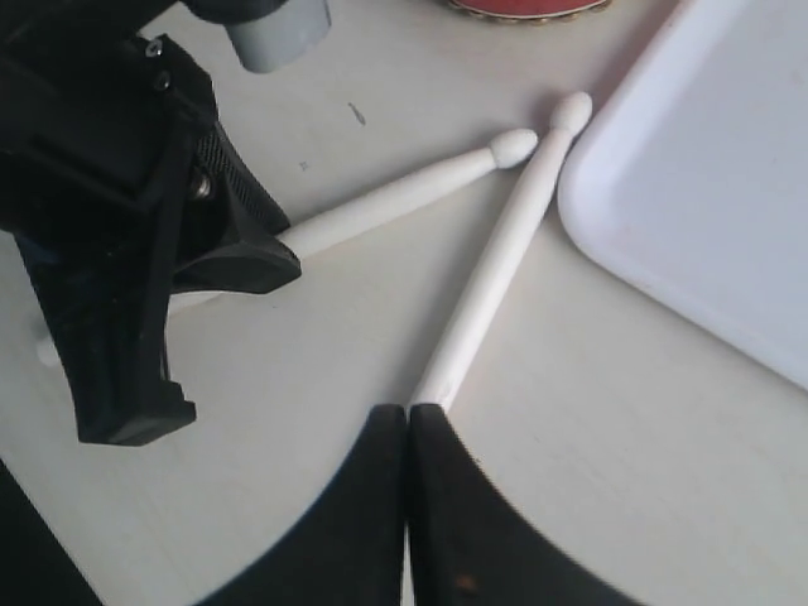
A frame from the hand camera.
**does the gripper's pointing line pass within 40 millimetres of the slim pale wooden drumstick seen at (532, 196)**
nope

**Which side of the fingers is the white tray seen at (683, 195) on, and how far over in mm?**
right: 102

**How far does the camera sit from the slim pale wooden drumstick seen at (532, 196) in mm? Number only.**
238

**How far should the end effector advance along its axis to be level with the white tray seen at (683, 195) in mm? Number only.**
122

